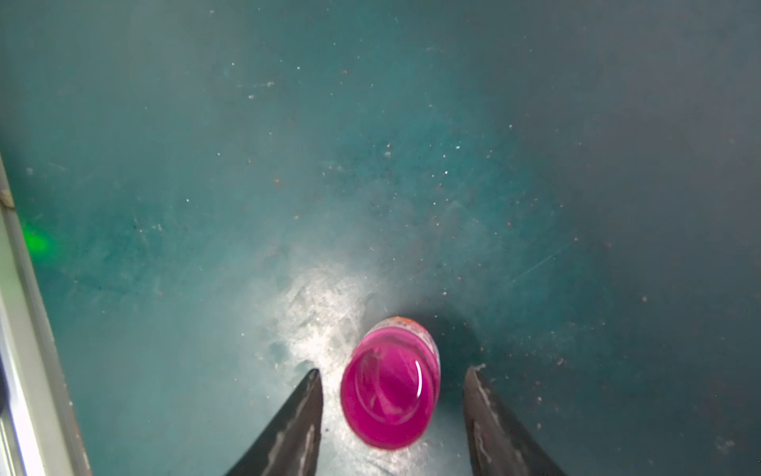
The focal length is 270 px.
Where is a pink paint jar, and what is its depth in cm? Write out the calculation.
Location: (394, 394)
Edges: (347, 366), (437, 400)
Size in the image = √((437 - 347)² + (400 - 366)²) = 96 px
Actual size ≈ 3.0 cm
Depth = focal length × actual size / size in the image = 270 × 3.0 / 96 = 8.4 cm
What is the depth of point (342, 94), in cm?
13.4
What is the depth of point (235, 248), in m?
0.134
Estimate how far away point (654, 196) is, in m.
0.108
